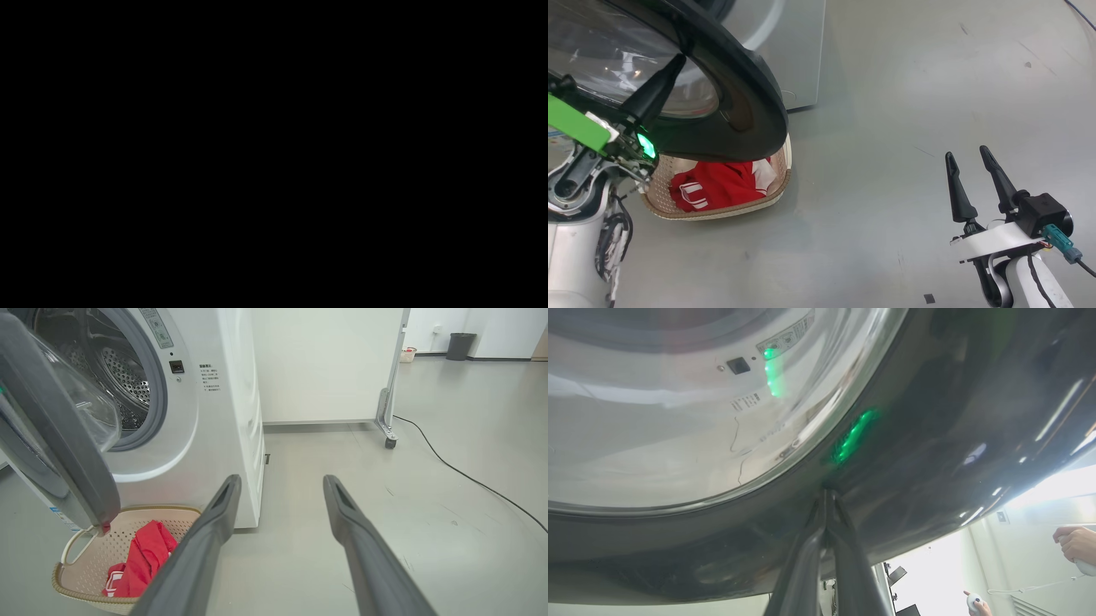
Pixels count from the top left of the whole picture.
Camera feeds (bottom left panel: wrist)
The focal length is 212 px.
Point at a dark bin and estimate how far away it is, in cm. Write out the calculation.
Position in the image: (459, 346)
Opposite edges: (449, 344), (470, 348)
Apparent size = sqrt((470 - 449)^2 + (348 - 344)^2) = 21 px
Actual size: about 22.5 cm
Depth = focal length * actual size / apparent size = 212 * 22.5 / 21 = 227.1 cm
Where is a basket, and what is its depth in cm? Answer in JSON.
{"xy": [77, 595], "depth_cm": 33.9}
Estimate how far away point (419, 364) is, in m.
2.200
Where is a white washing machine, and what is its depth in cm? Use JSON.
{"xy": [214, 436], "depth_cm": 40.9}
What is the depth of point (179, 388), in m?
0.372
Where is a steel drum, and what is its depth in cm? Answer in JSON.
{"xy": [123, 372], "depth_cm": 67.4}
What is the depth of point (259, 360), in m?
0.870
